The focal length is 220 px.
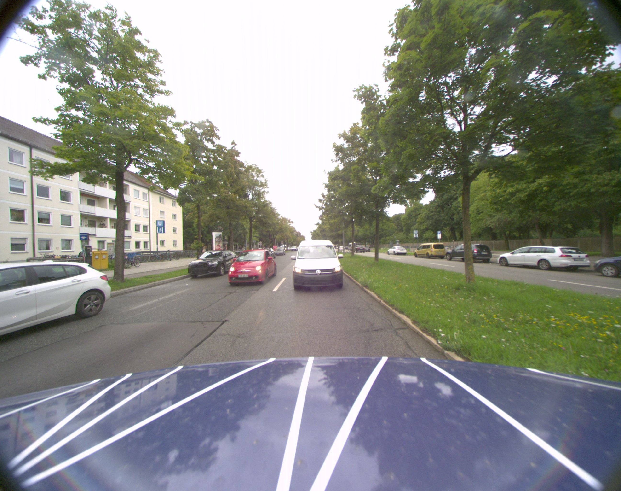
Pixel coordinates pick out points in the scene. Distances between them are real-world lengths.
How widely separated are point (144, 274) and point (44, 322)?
34.5ft

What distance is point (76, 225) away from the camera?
27308mm

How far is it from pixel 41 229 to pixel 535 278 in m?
42.1

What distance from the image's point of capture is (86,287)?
5.40 metres

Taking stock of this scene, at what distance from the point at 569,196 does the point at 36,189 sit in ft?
159

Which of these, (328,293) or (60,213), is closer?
(328,293)

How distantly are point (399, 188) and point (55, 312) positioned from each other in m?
9.30

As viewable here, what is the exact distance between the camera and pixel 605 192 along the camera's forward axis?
14084 mm

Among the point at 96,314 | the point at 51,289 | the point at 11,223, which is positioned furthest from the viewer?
the point at 11,223

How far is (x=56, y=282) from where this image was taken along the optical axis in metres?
5.15

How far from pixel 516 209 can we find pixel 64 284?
3418 cm

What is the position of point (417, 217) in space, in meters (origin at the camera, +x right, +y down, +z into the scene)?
(37.43, -10.67, 77.33)

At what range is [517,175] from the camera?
4.73 meters

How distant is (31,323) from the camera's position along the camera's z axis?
4273 millimetres

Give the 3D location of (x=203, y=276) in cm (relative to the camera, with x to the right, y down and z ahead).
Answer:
(-602, 157, 1212)

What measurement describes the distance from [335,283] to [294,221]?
7041 cm

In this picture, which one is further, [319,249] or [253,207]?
[253,207]

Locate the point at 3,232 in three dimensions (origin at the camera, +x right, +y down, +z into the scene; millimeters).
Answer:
(-29286, -1468, 20726)

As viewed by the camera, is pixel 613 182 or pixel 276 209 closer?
pixel 613 182

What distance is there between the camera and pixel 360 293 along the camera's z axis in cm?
743

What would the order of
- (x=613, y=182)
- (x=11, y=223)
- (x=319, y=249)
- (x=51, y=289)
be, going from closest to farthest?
(x=51, y=289) → (x=319, y=249) → (x=613, y=182) → (x=11, y=223)

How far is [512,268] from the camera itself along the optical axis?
49.6 feet

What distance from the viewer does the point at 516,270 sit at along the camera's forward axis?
44.9 feet
